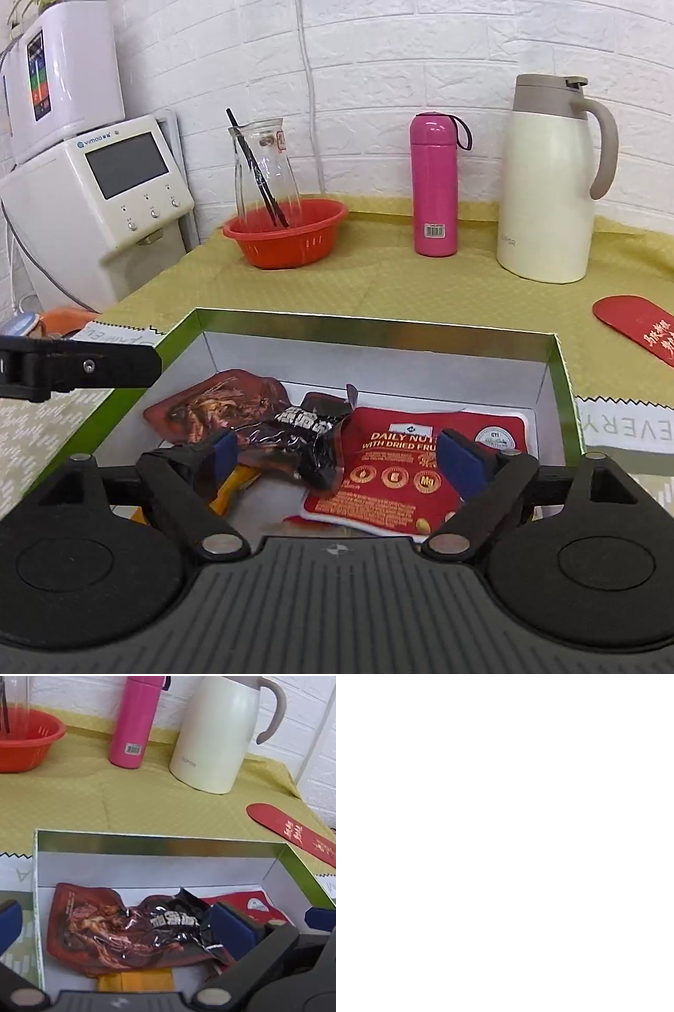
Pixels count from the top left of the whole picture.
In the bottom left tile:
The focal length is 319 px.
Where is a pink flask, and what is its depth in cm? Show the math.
Pixel: (140, 712)
Edges: (118, 708), (154, 717)
Size in pixels = √((154 − 118)² + (717 − 708)²) = 37 px
Physical size ≈ 6.3 cm
Depth = focal length × physical size ÷ size in pixels = 319 × 6.3 ÷ 37 = 54.3 cm
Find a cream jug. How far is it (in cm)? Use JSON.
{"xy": [223, 723], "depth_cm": 50.5}
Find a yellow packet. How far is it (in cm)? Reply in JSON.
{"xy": [134, 981], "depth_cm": 20.2}
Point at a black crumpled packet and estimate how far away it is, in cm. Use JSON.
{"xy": [176, 919], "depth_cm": 25.8}
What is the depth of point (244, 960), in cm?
7.4
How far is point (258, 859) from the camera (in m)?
0.338
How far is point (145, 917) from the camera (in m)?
0.260
